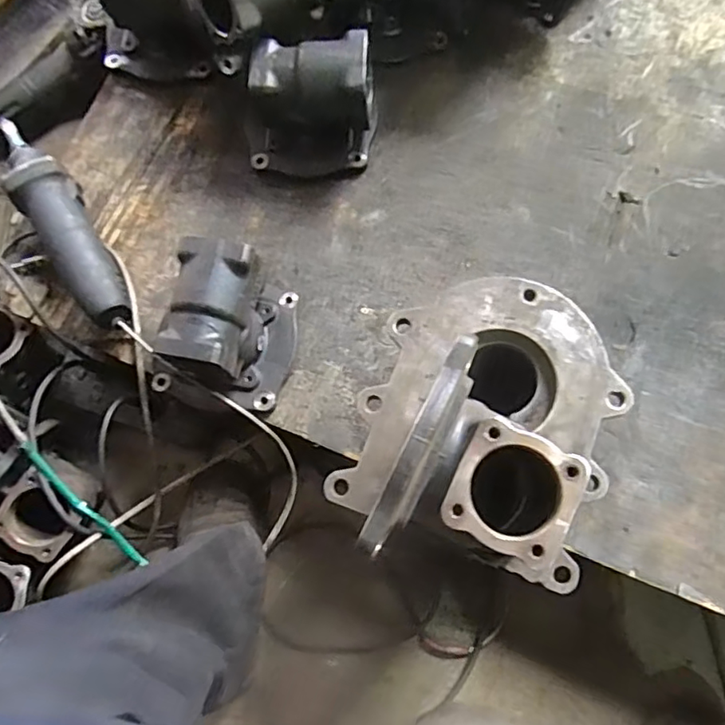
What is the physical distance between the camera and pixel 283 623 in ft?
2.369

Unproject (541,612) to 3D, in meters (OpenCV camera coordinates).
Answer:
(0.209, 0.292, 0.682)

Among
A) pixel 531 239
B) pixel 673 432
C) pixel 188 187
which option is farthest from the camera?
pixel 188 187

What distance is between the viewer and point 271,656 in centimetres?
76.1

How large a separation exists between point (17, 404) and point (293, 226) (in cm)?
41.2

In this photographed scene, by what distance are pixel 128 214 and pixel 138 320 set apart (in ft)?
0.457

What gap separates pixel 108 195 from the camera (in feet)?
2.415

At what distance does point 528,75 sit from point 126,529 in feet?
2.390

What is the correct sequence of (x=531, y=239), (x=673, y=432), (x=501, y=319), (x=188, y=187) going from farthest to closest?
(x=188, y=187) → (x=531, y=239) → (x=673, y=432) → (x=501, y=319)

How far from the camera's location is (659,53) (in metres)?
0.711

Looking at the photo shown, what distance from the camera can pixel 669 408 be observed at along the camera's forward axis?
60.5 cm

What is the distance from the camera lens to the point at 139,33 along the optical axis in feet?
2.468

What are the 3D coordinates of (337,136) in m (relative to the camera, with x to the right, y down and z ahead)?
(-0.028, -0.263, 0.692)

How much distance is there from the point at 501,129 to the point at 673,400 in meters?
0.369

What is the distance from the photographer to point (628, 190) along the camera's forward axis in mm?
669

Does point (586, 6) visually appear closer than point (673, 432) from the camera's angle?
No

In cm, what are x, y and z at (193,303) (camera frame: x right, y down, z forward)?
(-16.1, -5.6, 57.0)

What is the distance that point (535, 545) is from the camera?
331 mm

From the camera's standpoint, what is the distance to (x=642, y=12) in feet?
2.387

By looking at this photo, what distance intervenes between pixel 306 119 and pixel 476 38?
9.97 inches

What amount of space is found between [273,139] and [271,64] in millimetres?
92

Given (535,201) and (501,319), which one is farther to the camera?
(535,201)

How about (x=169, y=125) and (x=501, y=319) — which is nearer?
(x=501, y=319)
